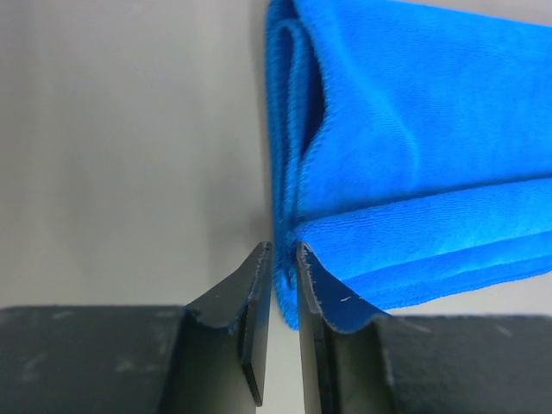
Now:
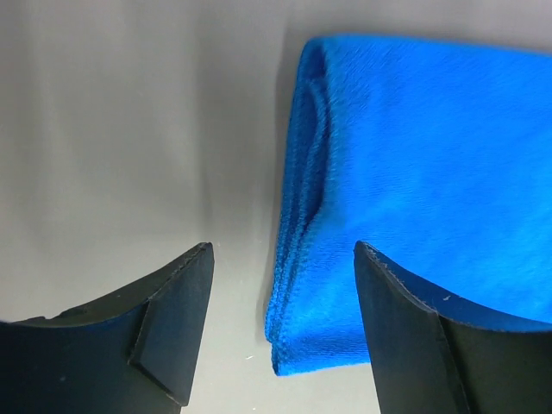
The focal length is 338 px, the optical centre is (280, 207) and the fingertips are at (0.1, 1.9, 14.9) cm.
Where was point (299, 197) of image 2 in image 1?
[287, 124]
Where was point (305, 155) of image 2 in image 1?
[286, 79]
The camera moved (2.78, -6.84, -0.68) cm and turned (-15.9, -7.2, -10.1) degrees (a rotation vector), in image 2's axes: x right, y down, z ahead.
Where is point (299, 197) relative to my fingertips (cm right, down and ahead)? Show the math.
In image 1: (287, 124)
Lens distortion: small
With the camera's turn undone = (287, 124) rotated by (15.9, 7.2, 10.1) degrees = (359, 20)
Parallax in y = 20 - 197 = -177 px
Pixels from centre = 20 - 207 = -187 px
Depth = (focal length * move down - pixels from centre * move ahead) / parallax = (338 * (-6.84) - (-187) * (-0.68)) / (-177) = (-2311.92 - 127.16) / (-177) = -2439.08 / (-177) = 13.8 cm
Right of the camera = (x - centre x) * depth / focal length = (299 - 280) * 13.8 / 338 = 0.8 cm
Down from the camera = (y - centre y) * depth / focal length = (197 - 207) * 13.8 / 338 = -0.4 cm
From the fingertips = (right, down, depth) - fingertips = (0.8, -0.4, 13.8) - (0.1, 1.9, 14.9) = (0.7, -2.3, -1.1) cm
Would closing now pinch that exact spot? no
